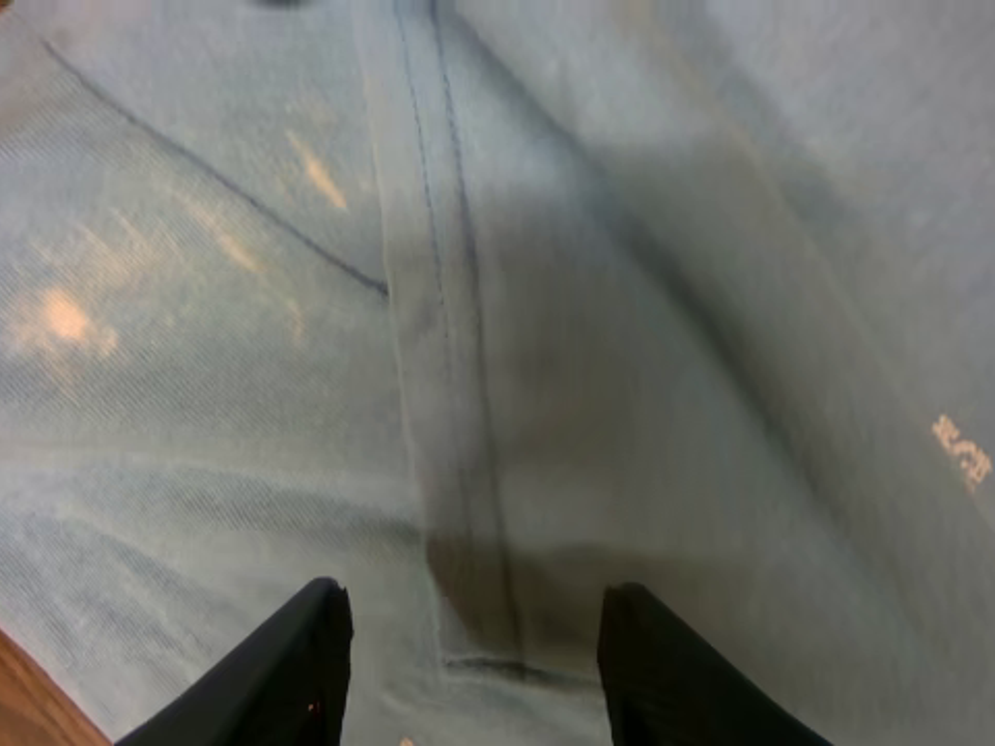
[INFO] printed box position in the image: no printed box in view
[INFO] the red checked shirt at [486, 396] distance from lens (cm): not found
[INFO] the shirt at [749, 272] offset from gripper (L/R) (cm): right by 4.6
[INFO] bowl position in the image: bowl not visible
